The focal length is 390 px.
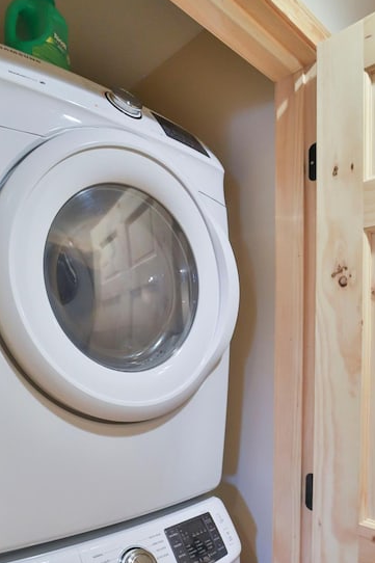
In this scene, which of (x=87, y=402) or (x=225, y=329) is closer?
(x=87, y=402)

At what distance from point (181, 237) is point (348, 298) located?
0.37 m

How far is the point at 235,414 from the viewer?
3.66ft

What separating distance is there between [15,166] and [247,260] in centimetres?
70

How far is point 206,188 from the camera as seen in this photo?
3.27 feet

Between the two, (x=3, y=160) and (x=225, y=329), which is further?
(x=225, y=329)

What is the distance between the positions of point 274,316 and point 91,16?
37.3 inches

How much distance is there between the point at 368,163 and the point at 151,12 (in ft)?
2.49

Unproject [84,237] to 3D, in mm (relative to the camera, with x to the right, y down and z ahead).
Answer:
(-204, -79, 779)

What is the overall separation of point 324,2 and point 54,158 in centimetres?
81

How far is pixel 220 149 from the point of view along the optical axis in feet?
4.24

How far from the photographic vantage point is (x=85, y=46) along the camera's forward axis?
1279 mm

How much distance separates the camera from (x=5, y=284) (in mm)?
572

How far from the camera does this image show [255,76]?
1.23 metres

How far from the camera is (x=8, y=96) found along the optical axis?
0.68m

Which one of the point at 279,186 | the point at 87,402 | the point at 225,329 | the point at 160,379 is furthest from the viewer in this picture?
the point at 279,186

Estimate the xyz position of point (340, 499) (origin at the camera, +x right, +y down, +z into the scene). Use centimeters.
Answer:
(31, 44, 75)

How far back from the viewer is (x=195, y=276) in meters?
0.90

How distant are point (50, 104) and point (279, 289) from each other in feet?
2.11

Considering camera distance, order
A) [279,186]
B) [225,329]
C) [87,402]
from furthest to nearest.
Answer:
[279,186] > [225,329] > [87,402]

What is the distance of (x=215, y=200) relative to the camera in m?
1.02

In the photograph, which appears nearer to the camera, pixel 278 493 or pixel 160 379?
pixel 160 379

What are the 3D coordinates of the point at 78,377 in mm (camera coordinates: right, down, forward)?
(-181, 160, 614)
